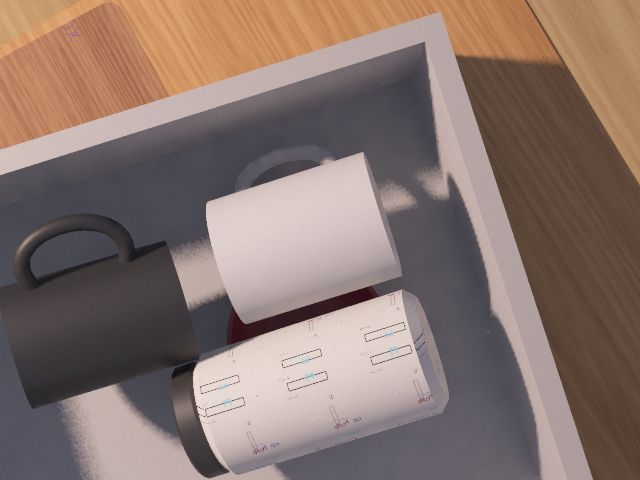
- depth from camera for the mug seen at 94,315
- 75.0 centimetres
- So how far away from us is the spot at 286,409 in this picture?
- 75.4 centimetres
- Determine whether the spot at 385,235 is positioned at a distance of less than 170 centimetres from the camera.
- yes
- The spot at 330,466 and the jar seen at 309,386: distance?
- 12.3 centimetres
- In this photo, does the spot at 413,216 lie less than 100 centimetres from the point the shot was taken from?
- yes
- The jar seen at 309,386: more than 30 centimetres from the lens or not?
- yes
